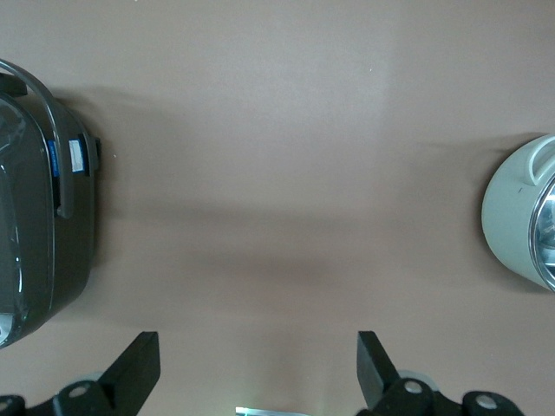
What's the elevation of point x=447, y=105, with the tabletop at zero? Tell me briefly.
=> It's 0.0cm up.
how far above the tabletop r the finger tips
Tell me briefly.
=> I'd estimate 41.8cm.
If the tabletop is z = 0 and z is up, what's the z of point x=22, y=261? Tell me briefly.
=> Its height is 17.8cm.
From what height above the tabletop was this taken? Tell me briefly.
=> It's 56.5cm up.
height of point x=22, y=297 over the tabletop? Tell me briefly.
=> Its height is 17.5cm.
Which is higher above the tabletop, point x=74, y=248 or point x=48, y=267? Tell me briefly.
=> Point x=48, y=267 is higher.
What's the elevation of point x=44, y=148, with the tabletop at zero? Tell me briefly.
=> Its height is 14.6cm.
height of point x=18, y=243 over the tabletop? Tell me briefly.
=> It's 18.3cm up.
